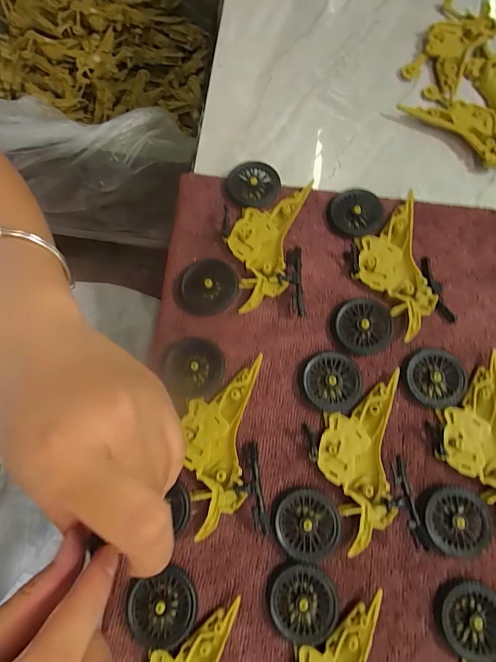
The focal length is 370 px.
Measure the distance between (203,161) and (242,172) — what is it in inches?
1.77

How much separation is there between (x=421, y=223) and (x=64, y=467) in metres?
0.27

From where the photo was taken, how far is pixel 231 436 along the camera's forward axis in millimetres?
224

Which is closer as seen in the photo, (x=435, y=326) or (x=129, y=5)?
(x=435, y=326)

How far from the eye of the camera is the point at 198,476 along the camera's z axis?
216mm

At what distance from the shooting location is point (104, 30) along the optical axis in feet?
2.00

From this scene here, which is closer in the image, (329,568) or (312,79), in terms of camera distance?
(329,568)

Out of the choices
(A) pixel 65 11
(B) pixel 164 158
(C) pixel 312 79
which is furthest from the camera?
(A) pixel 65 11

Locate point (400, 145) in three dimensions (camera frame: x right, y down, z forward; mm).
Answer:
(120, -146, 294)

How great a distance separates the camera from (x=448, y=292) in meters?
0.25

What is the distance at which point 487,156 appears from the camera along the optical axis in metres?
0.28

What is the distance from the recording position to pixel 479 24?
11.86 inches

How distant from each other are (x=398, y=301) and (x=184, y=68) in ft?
1.98

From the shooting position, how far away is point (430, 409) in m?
0.23

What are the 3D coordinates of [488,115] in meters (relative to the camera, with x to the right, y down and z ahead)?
(0.183, -0.164, 0.285)

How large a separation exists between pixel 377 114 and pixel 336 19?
0.324 feet

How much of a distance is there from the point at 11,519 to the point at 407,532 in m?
0.25

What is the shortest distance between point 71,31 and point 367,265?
26.64 inches

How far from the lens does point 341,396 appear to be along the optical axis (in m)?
0.23

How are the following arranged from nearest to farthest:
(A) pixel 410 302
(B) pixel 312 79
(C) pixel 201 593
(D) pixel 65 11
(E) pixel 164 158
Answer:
(C) pixel 201 593 < (A) pixel 410 302 < (B) pixel 312 79 < (E) pixel 164 158 < (D) pixel 65 11

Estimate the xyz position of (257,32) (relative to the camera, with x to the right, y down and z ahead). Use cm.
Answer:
(0.8, -24.8, 31.0)

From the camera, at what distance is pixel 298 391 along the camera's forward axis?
238mm

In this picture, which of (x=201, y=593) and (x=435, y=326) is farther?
(x=435, y=326)
